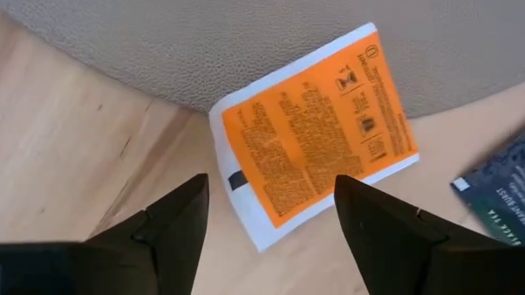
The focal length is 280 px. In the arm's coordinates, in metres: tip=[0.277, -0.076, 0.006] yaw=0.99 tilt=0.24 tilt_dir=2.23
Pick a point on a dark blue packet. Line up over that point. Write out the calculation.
Dark blue packet: at (499, 198)
Where the gripper would land: (270, 182)
Error right in the picture ≈ 0.106 m
Error up in the picture ≈ -0.010 m
Picture right, in the arm's axes = (cos(yaw), sin(yaw)) = (cos(0.99), sin(0.99)) = (0.549, 0.836)
Picture up, in the arm's axes = (-sin(yaw), cos(yaw)) = (-0.836, 0.549)
Move = error right × picture right + error up × picture up = 0.106 × (0.549, 0.836) + (-0.010) × (-0.836, 0.549) = (0.067, 0.083) m
Goal = tip + move = (0.277, -0.076) + (0.067, 0.083) = (0.344, 0.007) m
Length of the move = √(0.067² + 0.083²) = 0.107 m
Lined up before the move (within 0.02 m)? 0.107 ≥ 0.02, so no
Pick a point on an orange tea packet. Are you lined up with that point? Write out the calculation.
Orange tea packet: at (321, 133)
Where the gripper would land: (270, 182)
Error right in the picture ≈ 0.020 m
Error up in the picture ≈ 0.020 m
Picture right, in the arm's axes = (cos(yaw), sin(yaw)) = (cos(0.99), sin(0.99)) = (0.549, 0.836)
Picture up, in the arm's axes = (-sin(yaw), cos(yaw)) = (-0.836, 0.549)
Move = error right × picture right + error up × picture up = 0.020 × (0.549, 0.836) + 0.020 × (-0.836, 0.549) = (-0.006, 0.028) m
Goal = tip + move = (0.277, -0.076) + (-0.006, 0.028) = (0.271, -0.048) m
Length of the move = √((-0.006)² + 0.028²) = 0.029 m
Lined up (within 0.02 m)? 0.029 ≥ 0.02, so no
